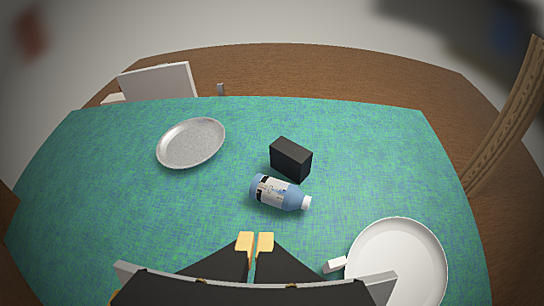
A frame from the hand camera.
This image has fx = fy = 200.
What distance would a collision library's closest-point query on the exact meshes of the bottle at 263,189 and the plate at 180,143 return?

Approx. 14.4 centimeters.

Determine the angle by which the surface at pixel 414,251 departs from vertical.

Approx. 90°.

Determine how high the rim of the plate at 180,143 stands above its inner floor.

Approx. 1.8 centimeters.

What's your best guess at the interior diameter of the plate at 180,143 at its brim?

Approx. 21.1 centimeters.

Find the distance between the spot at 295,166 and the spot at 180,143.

Approx. 35.9 centimeters.

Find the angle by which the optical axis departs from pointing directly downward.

Approx. 43°.

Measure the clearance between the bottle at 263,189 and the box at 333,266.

Approx. 11.3 centimeters.

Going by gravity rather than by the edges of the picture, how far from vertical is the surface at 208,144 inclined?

Approx. 90°.

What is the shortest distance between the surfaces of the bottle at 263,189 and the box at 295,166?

Approx. 2.6 centimeters.

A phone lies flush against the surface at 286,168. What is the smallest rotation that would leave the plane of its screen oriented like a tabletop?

Approx. 90°.

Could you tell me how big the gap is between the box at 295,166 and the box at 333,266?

Approx. 19.2 centimeters.

